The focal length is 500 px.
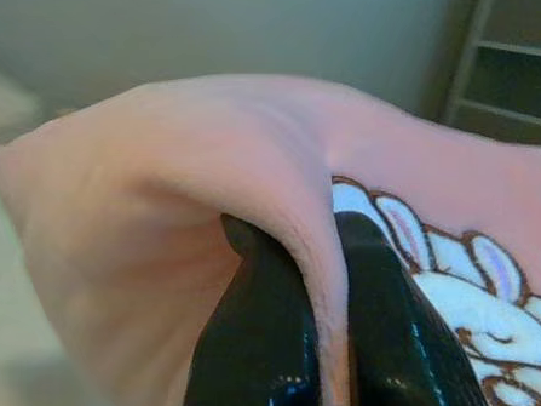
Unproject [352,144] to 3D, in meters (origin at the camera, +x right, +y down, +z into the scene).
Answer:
(0.025, -0.017, 0.150)

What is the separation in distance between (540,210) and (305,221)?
0.439ft

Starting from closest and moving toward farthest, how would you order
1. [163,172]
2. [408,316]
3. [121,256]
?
[408,316], [163,172], [121,256]

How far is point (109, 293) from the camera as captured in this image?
12.1cm

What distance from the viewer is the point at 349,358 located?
0.205 feet

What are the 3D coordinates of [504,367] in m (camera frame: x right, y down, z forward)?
(0.048, 0.034, 0.103)

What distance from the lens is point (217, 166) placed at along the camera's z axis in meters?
0.082

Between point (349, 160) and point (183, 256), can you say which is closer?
point (183, 256)

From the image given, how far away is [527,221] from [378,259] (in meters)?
0.115

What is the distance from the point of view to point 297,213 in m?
0.071

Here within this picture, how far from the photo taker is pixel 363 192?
0.433 feet

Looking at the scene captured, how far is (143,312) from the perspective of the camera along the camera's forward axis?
0.118m

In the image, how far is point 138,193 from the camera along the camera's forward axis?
0.317 ft

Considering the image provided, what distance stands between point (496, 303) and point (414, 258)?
2.3cm

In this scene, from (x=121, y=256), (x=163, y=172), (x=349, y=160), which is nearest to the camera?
(x=163, y=172)

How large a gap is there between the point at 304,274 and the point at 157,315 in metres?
0.061

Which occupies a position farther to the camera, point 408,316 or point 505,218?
point 505,218

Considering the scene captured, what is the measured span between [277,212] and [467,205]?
0.106 meters

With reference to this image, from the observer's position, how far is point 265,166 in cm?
8.2

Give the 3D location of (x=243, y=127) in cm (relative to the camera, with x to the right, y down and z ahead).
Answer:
(-0.5, -1.5, 9.7)

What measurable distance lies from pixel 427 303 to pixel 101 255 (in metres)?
0.076

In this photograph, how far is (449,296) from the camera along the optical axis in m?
0.115

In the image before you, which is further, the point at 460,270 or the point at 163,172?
the point at 460,270
